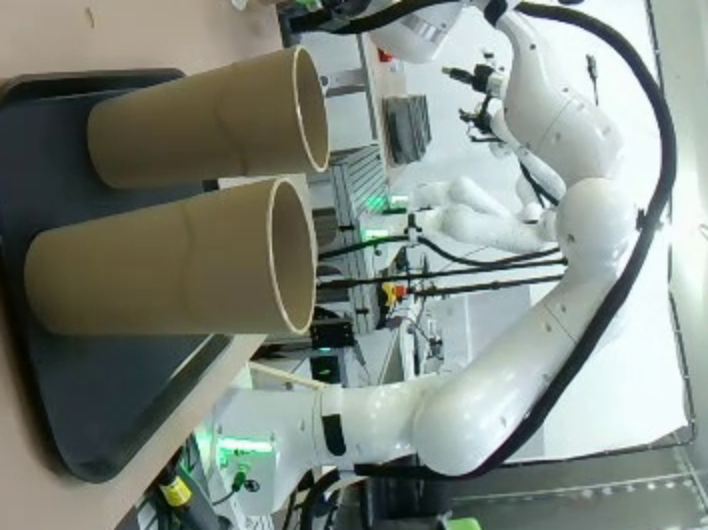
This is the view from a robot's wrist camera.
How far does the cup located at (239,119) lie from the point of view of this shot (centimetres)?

I'd estimate 45.5 cm.

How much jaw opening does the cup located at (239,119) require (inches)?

My estimate is 2.8 in.

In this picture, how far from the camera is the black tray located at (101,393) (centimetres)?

Maybe 48.7 cm.

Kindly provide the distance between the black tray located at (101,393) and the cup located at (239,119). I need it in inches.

My estimate is 8.1 in.

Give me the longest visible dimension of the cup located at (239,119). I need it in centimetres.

Around 16.8 cm long.

